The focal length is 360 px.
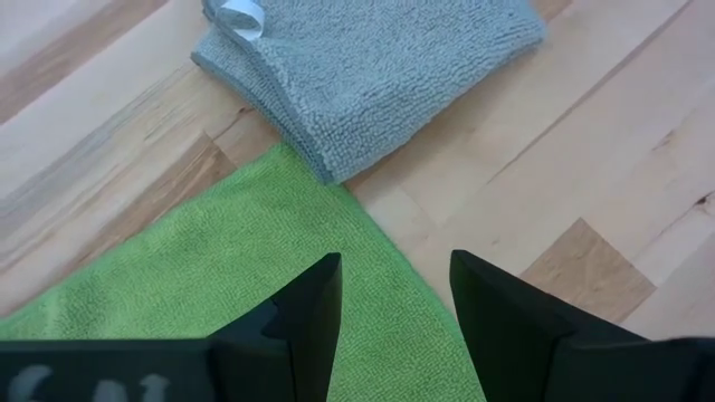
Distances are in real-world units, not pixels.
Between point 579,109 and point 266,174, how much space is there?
17.1 cm

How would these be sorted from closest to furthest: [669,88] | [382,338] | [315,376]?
[315,376], [382,338], [669,88]

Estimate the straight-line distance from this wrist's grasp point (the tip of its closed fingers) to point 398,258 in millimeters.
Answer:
71

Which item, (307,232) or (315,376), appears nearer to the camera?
(315,376)

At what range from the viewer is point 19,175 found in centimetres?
20.9

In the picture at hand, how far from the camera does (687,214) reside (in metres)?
0.176

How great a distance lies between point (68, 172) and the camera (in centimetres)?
20.7

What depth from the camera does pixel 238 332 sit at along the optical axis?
6.1cm

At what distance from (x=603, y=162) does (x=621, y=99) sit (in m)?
0.038

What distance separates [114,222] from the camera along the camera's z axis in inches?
7.78

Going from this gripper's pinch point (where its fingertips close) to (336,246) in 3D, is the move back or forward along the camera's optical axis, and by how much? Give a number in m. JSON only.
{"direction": "forward", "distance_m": 0.073}

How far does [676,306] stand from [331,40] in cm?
22.1

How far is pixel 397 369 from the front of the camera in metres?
0.168

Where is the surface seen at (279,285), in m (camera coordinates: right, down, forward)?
(-0.040, 0.040, 0.181)

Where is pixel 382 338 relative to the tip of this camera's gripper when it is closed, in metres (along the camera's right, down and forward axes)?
(0.000, 0.045, 0.062)

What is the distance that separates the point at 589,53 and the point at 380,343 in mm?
194

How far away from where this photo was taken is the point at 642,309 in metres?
0.168

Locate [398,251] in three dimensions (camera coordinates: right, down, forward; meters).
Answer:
(0.019, 0.023, 0.182)

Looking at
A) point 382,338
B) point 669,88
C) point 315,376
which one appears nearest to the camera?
point 315,376

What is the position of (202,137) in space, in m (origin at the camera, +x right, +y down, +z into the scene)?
(-0.090, -0.038, 0.206)

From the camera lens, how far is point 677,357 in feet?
0.122

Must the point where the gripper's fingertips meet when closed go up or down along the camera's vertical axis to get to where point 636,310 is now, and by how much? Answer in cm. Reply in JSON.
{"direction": "down", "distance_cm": 3.1}

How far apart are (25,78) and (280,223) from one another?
19.4 centimetres

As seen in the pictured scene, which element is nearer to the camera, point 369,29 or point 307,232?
point 307,232

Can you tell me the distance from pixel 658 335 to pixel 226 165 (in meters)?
0.230

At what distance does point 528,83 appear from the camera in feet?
0.651
